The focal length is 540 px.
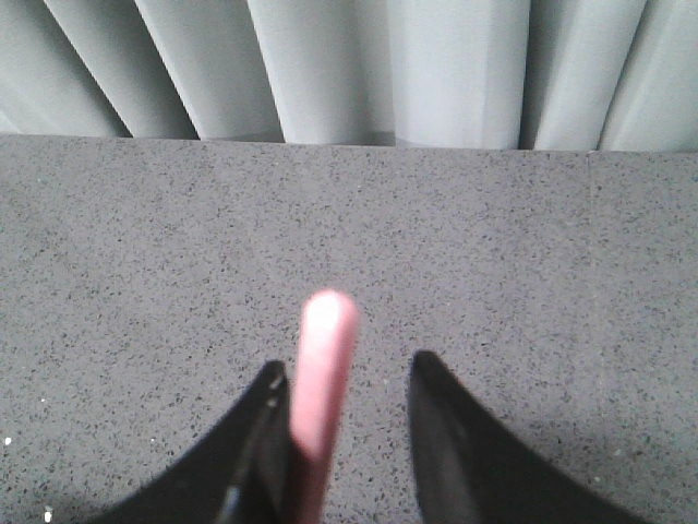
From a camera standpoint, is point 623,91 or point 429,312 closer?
point 429,312

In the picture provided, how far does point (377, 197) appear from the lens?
15.37 inches

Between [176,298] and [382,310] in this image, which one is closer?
[382,310]

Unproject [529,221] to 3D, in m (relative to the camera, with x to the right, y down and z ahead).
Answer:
(0.121, -0.019, 0.354)

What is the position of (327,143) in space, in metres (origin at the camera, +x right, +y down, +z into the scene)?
(-0.015, -0.087, 0.444)

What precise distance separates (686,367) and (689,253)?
76 mm

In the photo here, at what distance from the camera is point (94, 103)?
0.476 metres

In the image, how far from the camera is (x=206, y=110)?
457mm

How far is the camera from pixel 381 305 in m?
0.332

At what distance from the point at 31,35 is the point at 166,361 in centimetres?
29.0

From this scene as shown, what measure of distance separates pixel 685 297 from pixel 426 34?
0.730ft

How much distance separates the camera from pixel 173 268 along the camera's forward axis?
379 millimetres

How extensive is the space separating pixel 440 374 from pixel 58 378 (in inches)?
12.29

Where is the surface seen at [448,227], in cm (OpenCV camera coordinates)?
(7.0, -1.5, 36.2)

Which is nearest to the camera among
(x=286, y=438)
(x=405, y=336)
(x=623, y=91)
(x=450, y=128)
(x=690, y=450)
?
(x=286, y=438)

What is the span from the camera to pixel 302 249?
1.215ft

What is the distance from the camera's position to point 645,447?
0.259 meters

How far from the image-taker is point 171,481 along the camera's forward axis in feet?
0.231

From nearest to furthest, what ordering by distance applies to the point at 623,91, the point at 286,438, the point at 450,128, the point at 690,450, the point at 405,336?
the point at 286,438
the point at 690,450
the point at 405,336
the point at 623,91
the point at 450,128

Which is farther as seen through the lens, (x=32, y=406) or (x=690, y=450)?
(x=32, y=406)

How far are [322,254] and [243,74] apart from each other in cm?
18.1

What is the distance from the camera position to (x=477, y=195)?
14.76 inches

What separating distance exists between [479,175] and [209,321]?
0.698 ft
